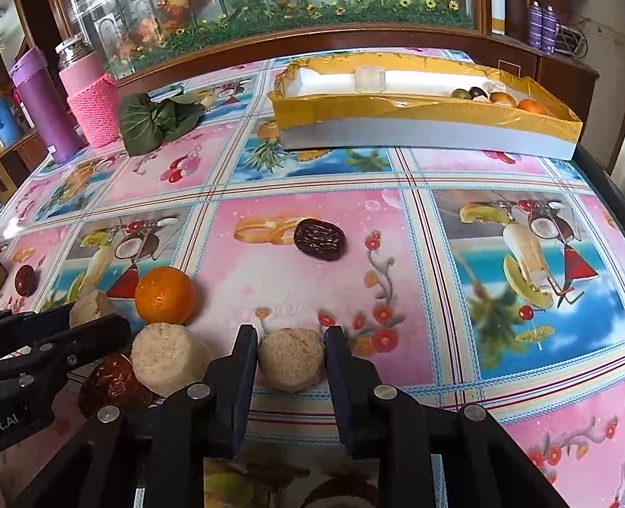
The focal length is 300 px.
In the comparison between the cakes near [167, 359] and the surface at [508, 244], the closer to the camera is the cakes near [167, 359].
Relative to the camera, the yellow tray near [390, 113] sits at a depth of 20.1 centimeters.
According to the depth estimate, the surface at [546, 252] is 14.6 centimeters from the camera.
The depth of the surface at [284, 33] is 92.1 centimeters.
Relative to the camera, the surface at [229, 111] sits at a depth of 33.4 centimeters.
